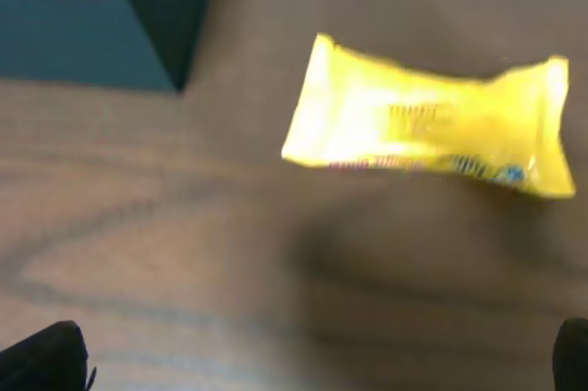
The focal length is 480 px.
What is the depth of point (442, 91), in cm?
21.4
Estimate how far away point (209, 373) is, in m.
0.199
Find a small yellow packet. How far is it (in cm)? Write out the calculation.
Location: (387, 116)
Opposite edges: (303, 94), (558, 127)
Apparent span = √((558 − 303)² + (127 − 94)²) = 257 px
Real span ≈ 11.9 cm
Distance from the camera = focal length × real span ÷ apparent span = 480 × 11.9 ÷ 257 = 22.2 cm
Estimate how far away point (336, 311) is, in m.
0.207
